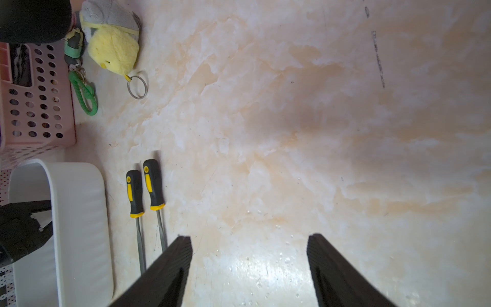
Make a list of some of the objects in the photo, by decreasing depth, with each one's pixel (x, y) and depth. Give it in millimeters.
green keychain: [82, 90], 307 mm
black yellow screwdriver: [134, 187], 238 mm
white plastic bin: [73, 268], 224 mm
black yellow screwdriver: [153, 179], 218 mm
yellow gray plush keychain: [111, 31], 204 mm

